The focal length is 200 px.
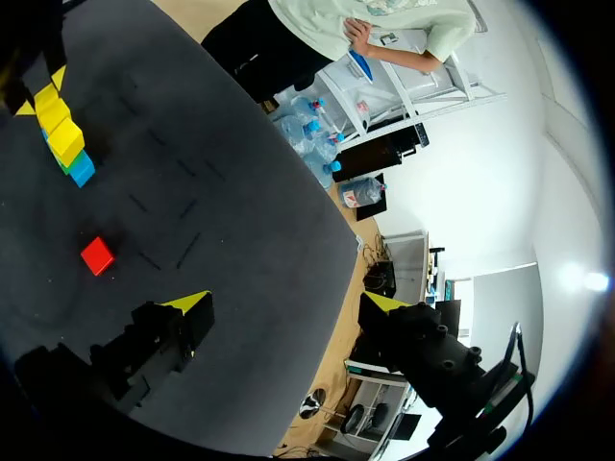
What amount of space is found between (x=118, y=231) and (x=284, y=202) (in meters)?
0.29

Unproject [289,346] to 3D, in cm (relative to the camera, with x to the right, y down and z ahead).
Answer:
(-0.7, 23.0, 33.1)

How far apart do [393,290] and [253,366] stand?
7.201 ft

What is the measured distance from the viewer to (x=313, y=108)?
45.60 inches

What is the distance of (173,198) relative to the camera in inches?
9.20

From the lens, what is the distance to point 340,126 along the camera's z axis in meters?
1.46

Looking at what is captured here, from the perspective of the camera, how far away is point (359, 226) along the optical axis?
207.0 cm

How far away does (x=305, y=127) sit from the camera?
1.05m

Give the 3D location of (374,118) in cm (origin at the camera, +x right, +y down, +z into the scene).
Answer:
(69.1, -90.3, 148.0)

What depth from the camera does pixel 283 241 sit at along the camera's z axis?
365mm

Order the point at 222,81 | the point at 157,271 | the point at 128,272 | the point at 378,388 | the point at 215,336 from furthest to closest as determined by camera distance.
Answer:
1. the point at 378,388
2. the point at 222,81
3. the point at 215,336
4. the point at 157,271
5. the point at 128,272

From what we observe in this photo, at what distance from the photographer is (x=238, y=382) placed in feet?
0.80

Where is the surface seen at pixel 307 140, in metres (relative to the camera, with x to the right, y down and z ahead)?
(0.081, -0.472, 1.088)

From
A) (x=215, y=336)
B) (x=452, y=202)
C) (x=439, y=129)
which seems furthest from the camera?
(x=452, y=202)

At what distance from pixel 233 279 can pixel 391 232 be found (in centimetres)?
249.1

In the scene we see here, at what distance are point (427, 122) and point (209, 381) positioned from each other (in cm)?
205.0

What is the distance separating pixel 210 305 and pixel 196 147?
25.2 centimetres

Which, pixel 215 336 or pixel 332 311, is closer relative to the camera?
pixel 215 336

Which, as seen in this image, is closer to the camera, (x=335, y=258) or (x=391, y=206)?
(x=335, y=258)

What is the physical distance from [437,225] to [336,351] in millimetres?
1760

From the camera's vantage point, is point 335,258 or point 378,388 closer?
point 335,258

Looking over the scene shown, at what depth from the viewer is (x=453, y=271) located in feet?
7.19

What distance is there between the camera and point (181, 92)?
0.25 meters
